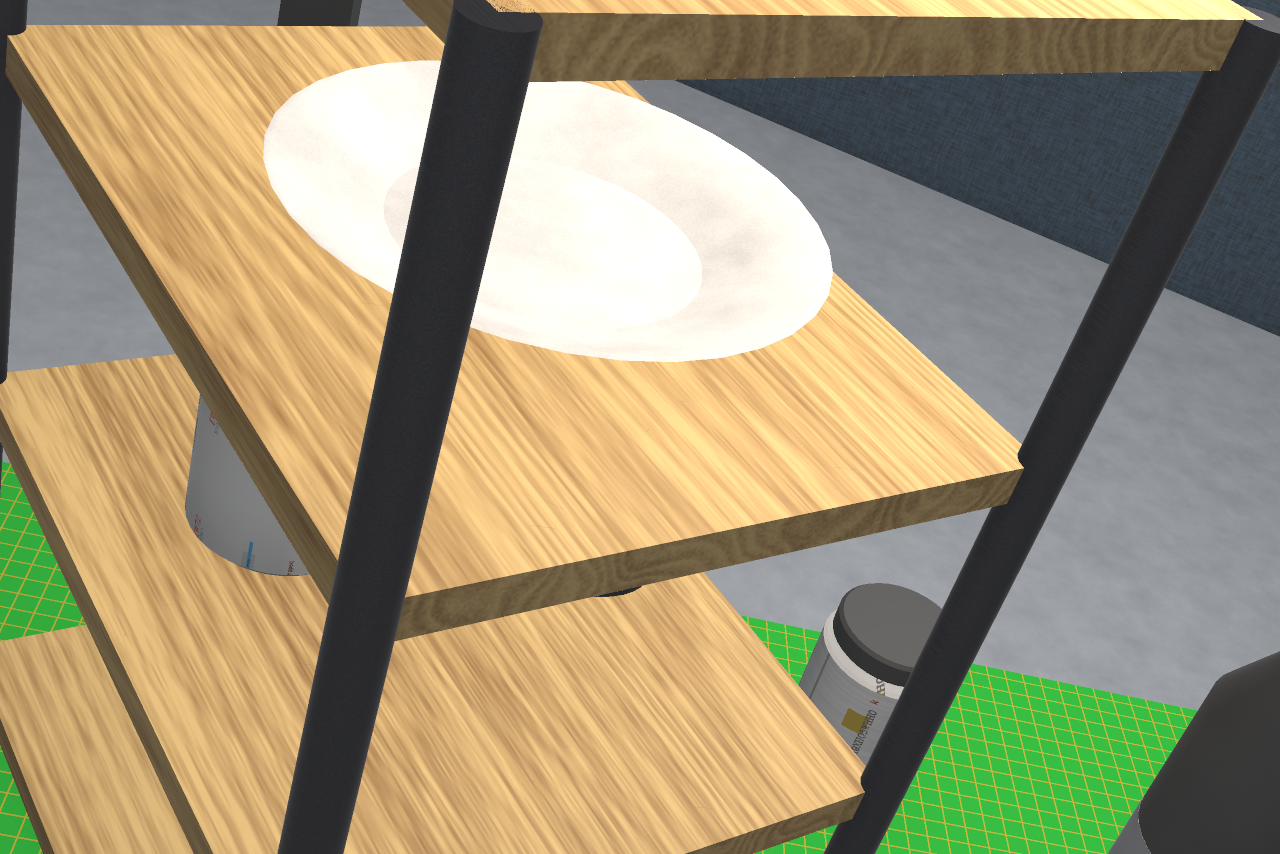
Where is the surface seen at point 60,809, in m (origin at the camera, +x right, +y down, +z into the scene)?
(-0.282, 0.186, 0.814)

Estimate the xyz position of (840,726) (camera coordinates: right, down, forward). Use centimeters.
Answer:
(11.2, 16.7, 93.0)

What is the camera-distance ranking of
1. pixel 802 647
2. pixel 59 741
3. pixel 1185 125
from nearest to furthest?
1. pixel 1185 125
2. pixel 59 741
3. pixel 802 647

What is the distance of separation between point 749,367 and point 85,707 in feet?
1.460

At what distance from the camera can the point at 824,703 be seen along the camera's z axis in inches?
36.76

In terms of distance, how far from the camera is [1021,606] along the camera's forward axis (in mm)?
2290

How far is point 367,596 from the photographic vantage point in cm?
44.9

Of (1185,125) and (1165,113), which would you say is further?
(1165,113)

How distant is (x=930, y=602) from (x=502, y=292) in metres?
0.433

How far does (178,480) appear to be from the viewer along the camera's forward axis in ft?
2.490

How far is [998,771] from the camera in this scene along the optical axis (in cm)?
103.7

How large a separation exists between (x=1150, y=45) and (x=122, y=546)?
1.517 feet

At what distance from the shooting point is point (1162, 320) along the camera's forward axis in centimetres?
313.8

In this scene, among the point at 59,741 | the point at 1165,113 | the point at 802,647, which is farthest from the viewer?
the point at 1165,113

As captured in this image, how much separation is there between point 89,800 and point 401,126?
0.379 m

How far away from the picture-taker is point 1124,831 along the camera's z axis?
0.818m

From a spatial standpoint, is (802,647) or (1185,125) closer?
(1185,125)

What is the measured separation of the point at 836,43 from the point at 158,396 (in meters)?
0.478

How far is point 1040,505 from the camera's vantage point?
618 mm

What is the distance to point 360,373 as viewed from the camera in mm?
553

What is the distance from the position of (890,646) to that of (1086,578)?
1.558m

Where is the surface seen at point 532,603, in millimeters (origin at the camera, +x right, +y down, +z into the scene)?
(-32, 53, 505)

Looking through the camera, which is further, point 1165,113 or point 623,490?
point 1165,113
